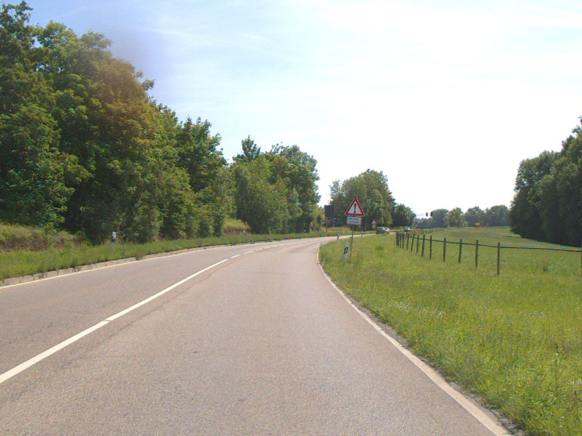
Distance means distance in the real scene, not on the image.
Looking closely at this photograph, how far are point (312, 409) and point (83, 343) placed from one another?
3.97 m

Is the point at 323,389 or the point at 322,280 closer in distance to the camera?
the point at 323,389

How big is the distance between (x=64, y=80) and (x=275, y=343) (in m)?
35.3

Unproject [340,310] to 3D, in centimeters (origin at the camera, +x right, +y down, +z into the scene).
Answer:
(89, 162, 1366)

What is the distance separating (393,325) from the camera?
38.2 feet

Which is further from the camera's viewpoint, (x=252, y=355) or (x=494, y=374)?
(x=252, y=355)

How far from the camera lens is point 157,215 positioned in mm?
50577

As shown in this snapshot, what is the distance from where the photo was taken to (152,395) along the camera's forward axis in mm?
6452

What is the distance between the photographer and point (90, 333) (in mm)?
9896

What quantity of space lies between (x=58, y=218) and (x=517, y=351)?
1224 inches

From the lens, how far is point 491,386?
6941mm

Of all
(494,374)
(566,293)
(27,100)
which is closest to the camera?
(494,374)

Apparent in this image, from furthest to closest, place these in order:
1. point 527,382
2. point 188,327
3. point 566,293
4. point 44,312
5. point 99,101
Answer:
point 99,101, point 566,293, point 44,312, point 188,327, point 527,382

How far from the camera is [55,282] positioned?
17.8 meters

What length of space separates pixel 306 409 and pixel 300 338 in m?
3.86

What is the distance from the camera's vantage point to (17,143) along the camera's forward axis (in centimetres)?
3444

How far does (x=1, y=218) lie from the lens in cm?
3469

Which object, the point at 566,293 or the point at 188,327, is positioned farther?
the point at 566,293

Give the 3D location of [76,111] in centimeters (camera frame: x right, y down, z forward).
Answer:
(-1164, -551, 3995)

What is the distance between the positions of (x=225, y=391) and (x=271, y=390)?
431 mm

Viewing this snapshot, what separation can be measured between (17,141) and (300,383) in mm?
30528

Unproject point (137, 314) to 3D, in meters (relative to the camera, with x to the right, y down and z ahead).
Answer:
(-2.50, 1.50, 12.04)

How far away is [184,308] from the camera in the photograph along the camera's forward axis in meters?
13.1
